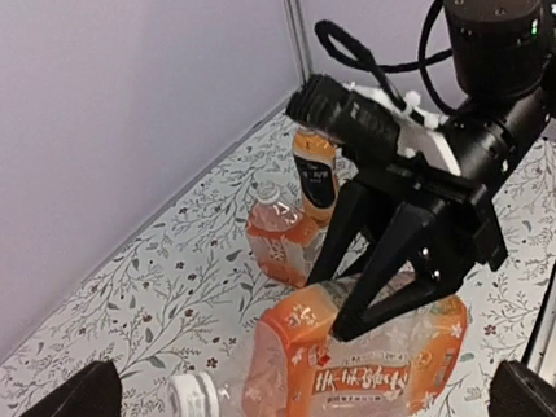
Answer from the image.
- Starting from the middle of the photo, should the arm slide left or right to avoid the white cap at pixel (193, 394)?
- Right
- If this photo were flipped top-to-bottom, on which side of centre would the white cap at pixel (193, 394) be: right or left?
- Left
